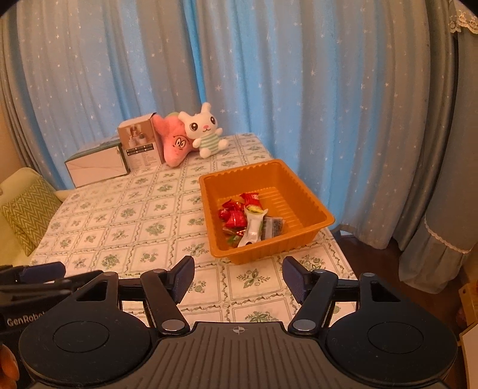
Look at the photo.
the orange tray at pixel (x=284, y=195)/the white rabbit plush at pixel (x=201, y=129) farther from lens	The white rabbit plush.
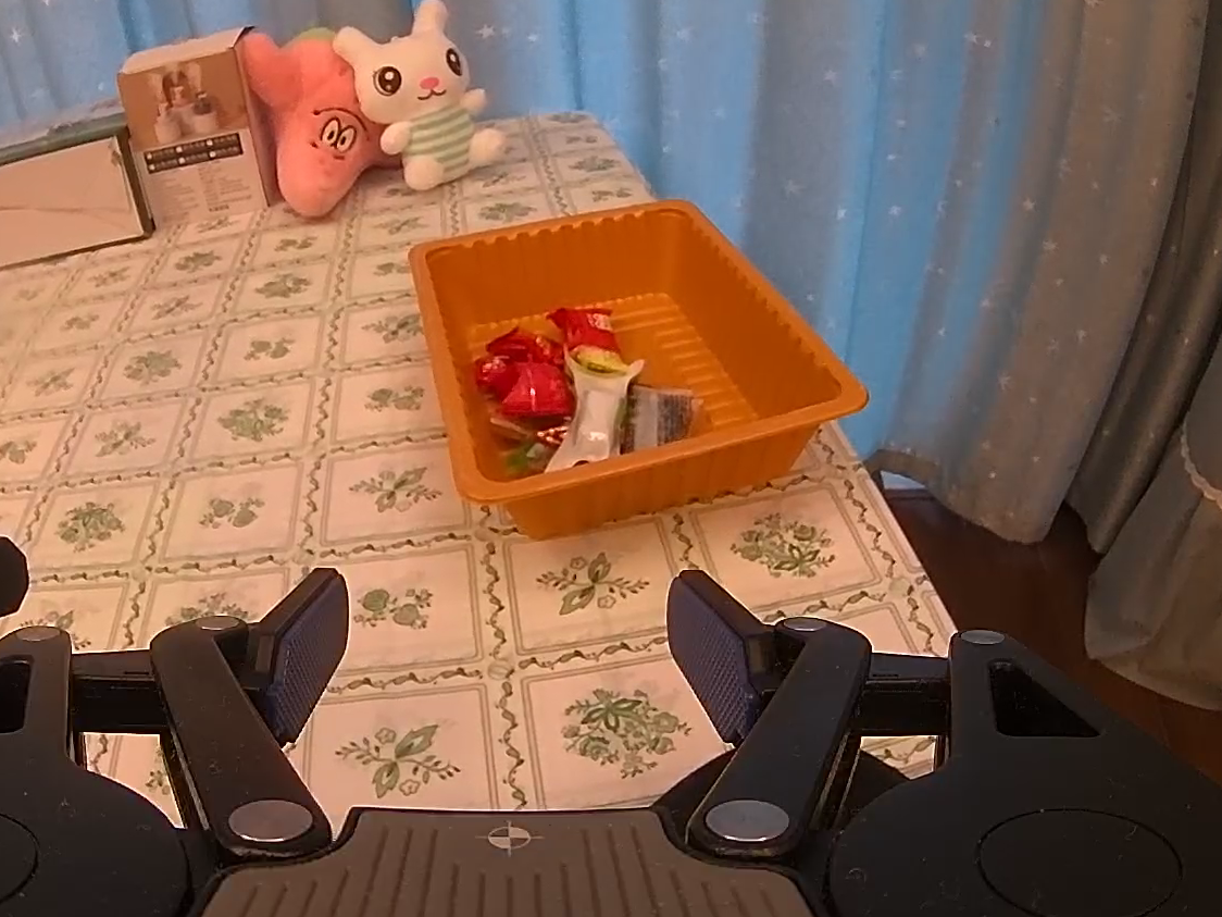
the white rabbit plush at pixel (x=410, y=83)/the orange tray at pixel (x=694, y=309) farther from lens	The white rabbit plush.
